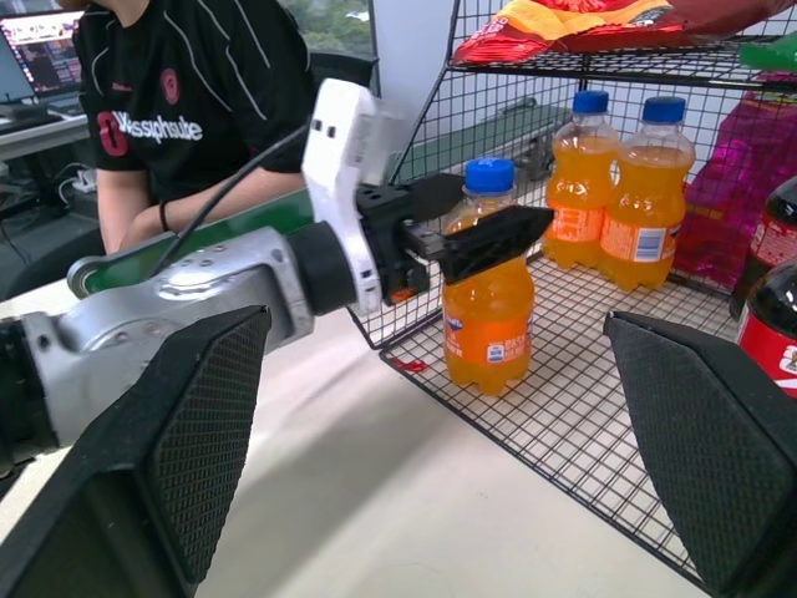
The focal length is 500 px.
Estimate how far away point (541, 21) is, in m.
0.282
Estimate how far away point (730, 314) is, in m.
0.392
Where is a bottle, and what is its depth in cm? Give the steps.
Position in the image: (645, 212)
Endpoints: (630, 291), (669, 97)
Size in the image = sqrt((669 - 630)^2 + (291 - 97)^2) = 198 px
Real size ≈ 15.8 cm
Depth = focal length * real size / size in the image = 500 * 15.8 / 198 = 39.9 cm
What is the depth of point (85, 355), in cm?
17.9
